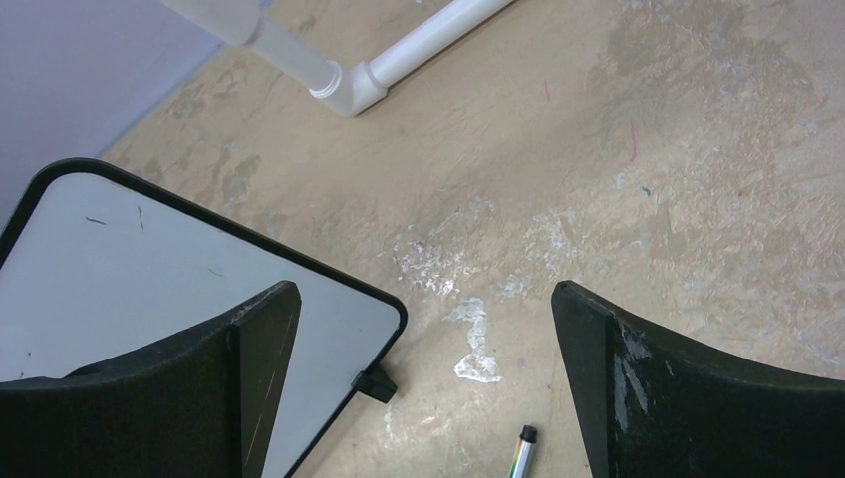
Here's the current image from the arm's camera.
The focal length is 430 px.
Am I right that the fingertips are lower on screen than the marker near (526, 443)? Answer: No.
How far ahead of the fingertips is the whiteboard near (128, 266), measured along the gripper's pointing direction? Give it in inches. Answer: It's 2.1 in.
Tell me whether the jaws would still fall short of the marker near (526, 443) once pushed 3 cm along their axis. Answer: no
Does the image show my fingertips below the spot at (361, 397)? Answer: No.
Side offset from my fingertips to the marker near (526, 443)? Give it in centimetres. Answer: Estimate: 6.1 cm right.
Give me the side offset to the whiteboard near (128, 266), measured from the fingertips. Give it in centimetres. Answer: Best guess: 14.6 cm left.
